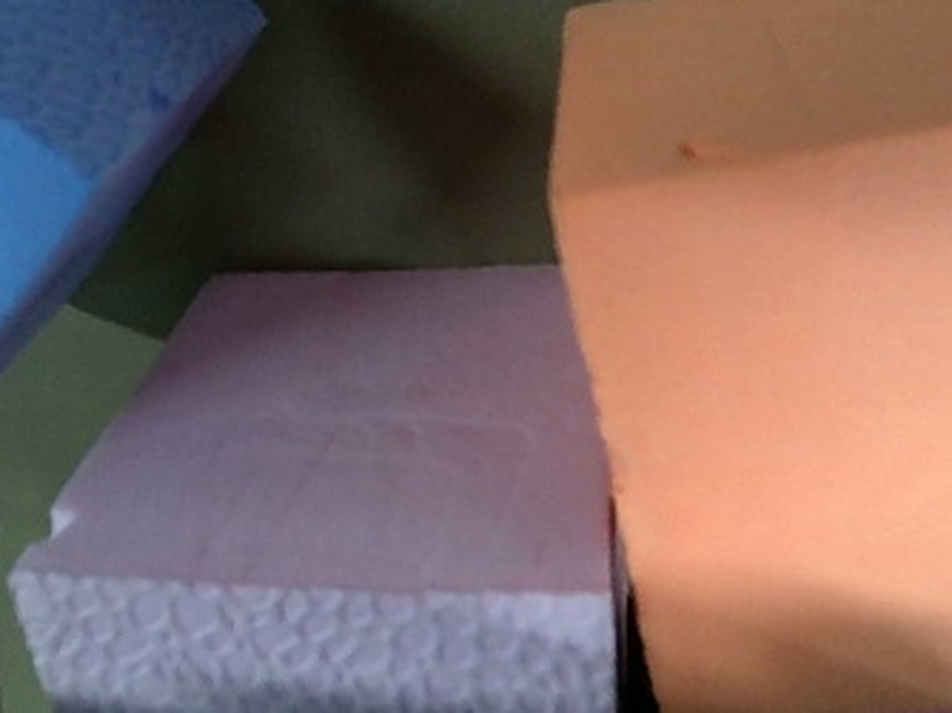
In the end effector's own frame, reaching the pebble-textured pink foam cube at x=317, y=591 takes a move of 0.4 cm to the right, 3.2 cm up and 5.7 cm back.
